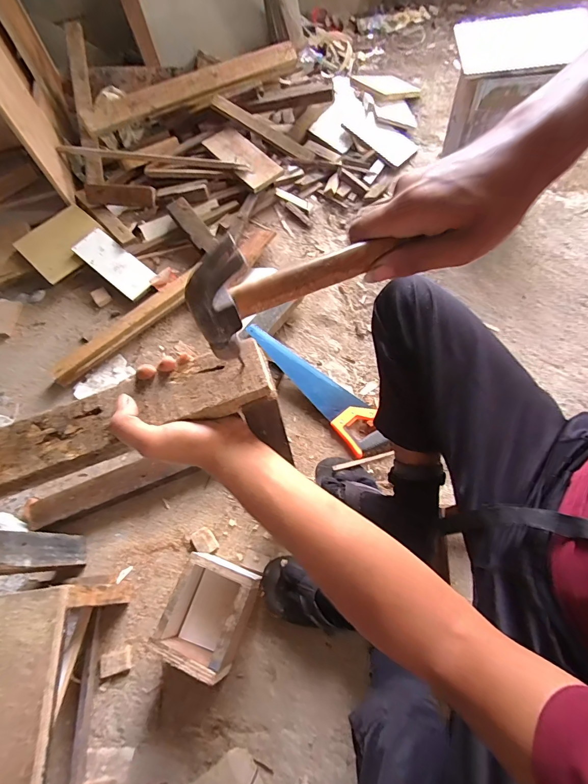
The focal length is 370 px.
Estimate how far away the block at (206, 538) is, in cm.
75.4
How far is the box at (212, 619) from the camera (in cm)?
65.5
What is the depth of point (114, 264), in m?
1.074
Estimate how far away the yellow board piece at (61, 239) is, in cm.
112.3
